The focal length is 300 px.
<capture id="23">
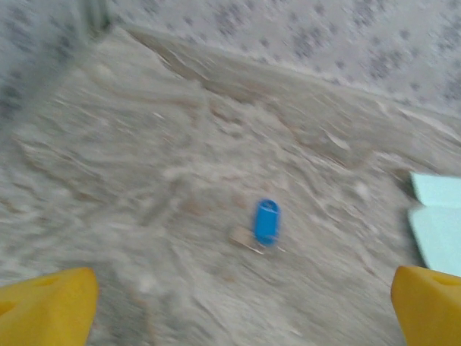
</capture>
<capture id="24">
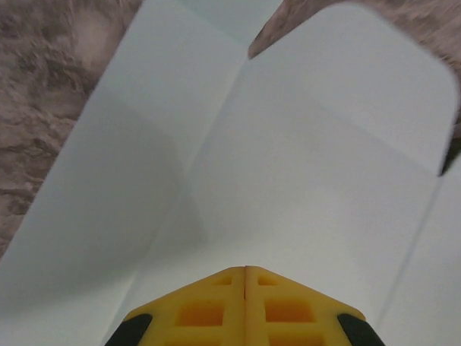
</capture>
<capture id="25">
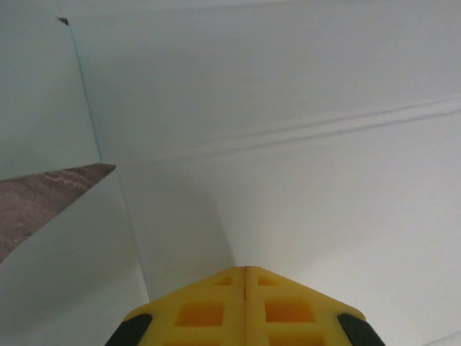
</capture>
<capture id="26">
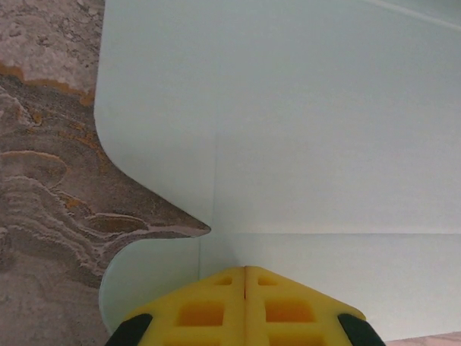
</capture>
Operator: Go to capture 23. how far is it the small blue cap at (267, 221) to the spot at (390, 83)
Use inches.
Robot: 12.3
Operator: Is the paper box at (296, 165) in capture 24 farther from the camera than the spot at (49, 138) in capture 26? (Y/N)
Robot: Y
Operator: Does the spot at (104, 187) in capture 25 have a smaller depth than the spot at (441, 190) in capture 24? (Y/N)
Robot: Y
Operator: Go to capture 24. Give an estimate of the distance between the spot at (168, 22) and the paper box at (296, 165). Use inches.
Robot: 2.8
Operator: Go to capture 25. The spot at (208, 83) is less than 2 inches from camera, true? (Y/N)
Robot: N
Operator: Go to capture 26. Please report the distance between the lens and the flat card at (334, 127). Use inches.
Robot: 4.6
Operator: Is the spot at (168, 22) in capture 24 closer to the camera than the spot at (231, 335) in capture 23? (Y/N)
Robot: Y
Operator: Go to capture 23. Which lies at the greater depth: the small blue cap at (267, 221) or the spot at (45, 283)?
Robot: small blue cap at (267, 221)
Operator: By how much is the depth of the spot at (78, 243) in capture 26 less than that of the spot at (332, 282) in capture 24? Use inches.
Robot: 1.6
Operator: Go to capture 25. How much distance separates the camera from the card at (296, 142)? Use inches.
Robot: 3.9
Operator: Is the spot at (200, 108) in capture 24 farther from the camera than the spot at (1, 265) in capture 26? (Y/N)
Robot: Y
